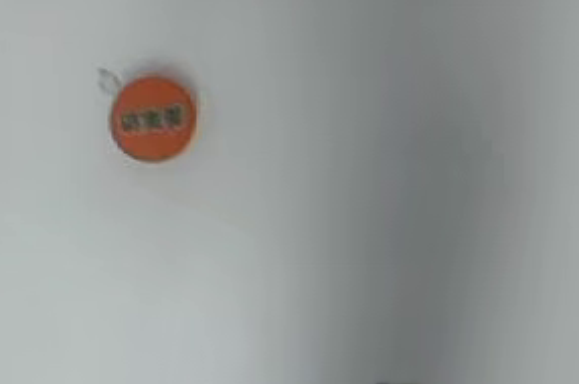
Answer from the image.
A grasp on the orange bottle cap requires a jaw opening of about 2.8 cm.
